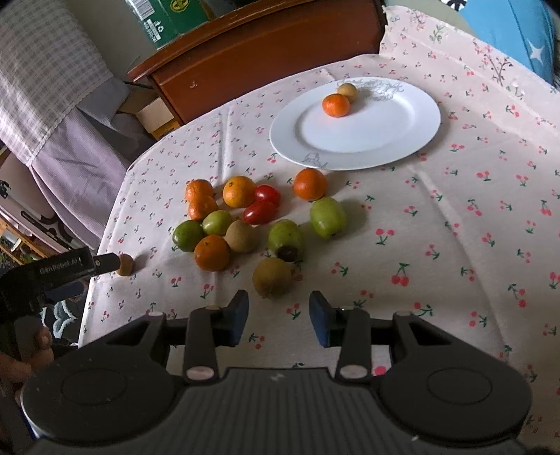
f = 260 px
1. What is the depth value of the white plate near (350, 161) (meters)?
Depth: 0.225 meters.
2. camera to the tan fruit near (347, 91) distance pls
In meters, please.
Around 0.280 meters.
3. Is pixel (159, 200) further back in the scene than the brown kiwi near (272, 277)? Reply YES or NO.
YES.
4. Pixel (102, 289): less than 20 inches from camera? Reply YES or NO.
YES.
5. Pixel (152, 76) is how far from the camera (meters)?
0.376 meters or so.
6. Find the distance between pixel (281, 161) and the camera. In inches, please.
It's about 11.1 inches away.
